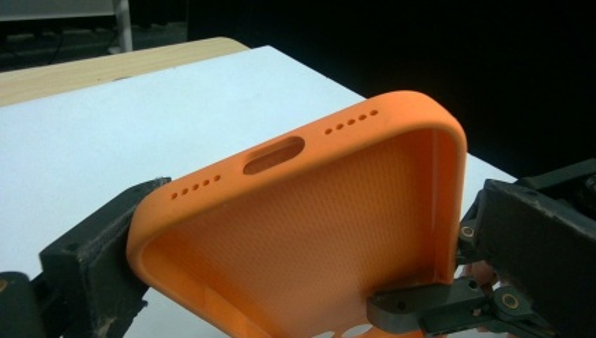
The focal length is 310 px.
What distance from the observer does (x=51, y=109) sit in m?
0.281

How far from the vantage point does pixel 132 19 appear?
6.270 feet

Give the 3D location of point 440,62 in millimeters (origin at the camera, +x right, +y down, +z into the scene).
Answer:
(398, -297, 847)

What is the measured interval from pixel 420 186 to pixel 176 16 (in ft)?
8.240

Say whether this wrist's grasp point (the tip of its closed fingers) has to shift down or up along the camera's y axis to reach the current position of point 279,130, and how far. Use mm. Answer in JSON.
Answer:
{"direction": "up", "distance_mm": 52}

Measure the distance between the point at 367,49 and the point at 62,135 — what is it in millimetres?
940

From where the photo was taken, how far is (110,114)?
0.297 m

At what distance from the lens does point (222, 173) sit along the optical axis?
61mm

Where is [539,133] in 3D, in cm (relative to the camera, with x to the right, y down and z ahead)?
(57.8, -8.6, 72.5)

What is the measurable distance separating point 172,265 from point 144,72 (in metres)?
0.406

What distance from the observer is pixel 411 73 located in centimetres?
91.9

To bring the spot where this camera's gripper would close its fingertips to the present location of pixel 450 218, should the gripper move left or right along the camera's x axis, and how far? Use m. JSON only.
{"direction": "right", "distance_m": 0.026}

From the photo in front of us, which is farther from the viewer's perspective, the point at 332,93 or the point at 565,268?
the point at 332,93

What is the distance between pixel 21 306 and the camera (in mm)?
54

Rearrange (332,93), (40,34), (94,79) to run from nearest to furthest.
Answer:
(94,79) → (332,93) → (40,34)

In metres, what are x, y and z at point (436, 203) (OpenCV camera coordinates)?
(0.033, 0.008, 0.072)

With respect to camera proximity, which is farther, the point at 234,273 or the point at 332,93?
the point at 332,93

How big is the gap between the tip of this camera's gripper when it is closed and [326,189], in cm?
5.1

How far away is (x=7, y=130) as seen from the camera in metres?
0.251

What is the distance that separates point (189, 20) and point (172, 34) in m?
0.763

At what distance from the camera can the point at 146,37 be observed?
1.929m

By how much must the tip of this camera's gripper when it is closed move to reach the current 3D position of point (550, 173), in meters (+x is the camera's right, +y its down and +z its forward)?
(0.090, -0.006, 0.006)

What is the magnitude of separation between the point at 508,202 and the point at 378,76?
99.7cm

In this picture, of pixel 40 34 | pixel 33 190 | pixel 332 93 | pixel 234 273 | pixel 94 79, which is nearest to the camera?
pixel 234 273

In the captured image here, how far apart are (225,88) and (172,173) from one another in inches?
6.45

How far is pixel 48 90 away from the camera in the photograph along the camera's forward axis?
0.333m

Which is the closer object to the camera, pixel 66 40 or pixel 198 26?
pixel 198 26
